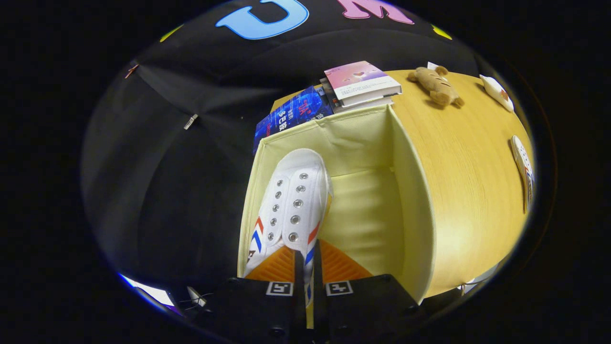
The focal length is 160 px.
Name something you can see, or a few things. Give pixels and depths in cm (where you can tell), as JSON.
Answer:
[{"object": "table", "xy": [468, 190]}, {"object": "white shoe", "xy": [291, 205], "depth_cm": 14.3}, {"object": "open storage box", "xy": [410, 201], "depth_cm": 17.2}]

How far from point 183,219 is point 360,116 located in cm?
78.9

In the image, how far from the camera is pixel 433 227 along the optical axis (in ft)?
0.293

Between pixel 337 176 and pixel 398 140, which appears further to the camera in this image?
pixel 337 176

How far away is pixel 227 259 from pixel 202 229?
240mm

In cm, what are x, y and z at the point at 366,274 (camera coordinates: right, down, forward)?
(3.7, 7.1, 7.7)

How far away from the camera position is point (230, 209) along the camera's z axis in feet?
2.552

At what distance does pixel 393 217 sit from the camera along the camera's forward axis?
240 mm

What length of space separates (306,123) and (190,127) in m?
0.768

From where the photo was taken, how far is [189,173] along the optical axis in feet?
1.965

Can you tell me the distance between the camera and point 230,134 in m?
0.816

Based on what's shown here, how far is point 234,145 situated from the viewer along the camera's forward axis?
876 mm

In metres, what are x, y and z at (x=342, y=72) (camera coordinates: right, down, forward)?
(0.103, -0.373, 0.367)

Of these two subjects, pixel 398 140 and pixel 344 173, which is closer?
pixel 398 140

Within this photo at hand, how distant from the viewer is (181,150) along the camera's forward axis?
1.839 feet

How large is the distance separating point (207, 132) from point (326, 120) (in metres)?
0.806

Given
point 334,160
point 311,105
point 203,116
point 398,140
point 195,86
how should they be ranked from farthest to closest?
1. point 203,116
2. point 195,86
3. point 311,105
4. point 334,160
5. point 398,140

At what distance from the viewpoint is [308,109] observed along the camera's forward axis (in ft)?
1.262
